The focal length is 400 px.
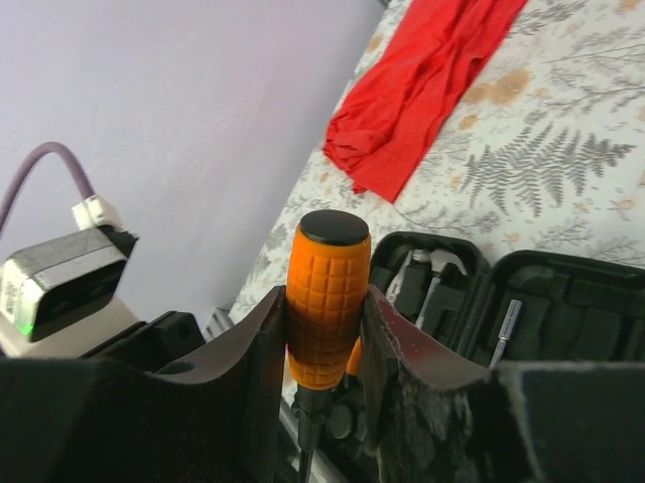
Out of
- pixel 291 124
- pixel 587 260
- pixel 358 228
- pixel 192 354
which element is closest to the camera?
pixel 192 354

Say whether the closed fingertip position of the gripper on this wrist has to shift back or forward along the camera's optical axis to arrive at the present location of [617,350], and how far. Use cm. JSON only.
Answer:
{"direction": "forward", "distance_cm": 10.3}

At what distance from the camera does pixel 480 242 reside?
39.0 centimetres

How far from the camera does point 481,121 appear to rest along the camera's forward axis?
0.45 meters

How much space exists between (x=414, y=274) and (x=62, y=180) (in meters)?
0.56

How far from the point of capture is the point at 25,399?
32 millimetres

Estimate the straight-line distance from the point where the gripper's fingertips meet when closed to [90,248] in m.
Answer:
0.11

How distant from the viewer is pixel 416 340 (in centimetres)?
9.2

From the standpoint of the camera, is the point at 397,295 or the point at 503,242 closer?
the point at 503,242

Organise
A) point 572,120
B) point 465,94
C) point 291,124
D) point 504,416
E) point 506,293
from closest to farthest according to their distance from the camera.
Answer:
point 504,416 < point 506,293 < point 572,120 < point 465,94 < point 291,124

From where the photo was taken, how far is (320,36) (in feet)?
2.48

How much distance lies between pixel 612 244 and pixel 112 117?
2.237ft

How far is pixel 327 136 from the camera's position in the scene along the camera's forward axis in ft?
2.16

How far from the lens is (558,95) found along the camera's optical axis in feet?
1.26

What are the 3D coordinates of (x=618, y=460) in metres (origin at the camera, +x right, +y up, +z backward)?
(0.022, -0.016, -0.029)

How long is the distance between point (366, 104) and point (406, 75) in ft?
0.28

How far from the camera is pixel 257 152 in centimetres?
75.7

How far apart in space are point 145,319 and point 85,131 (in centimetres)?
34.5

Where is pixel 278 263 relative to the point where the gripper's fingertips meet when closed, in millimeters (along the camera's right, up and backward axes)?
(-82, -11, -537)

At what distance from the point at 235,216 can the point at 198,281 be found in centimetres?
14.6

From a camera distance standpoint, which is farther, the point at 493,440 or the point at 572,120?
the point at 572,120

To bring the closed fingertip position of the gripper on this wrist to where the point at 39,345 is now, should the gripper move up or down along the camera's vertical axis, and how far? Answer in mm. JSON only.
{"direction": "down", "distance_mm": 27}

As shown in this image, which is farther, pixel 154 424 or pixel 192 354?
pixel 192 354

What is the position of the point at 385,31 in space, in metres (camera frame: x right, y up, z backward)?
(0.108, 0.389, -0.710)

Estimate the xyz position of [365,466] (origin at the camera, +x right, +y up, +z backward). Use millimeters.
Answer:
(38, -215, -381)

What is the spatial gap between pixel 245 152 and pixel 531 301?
0.58 m

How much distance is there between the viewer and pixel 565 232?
1.081ft
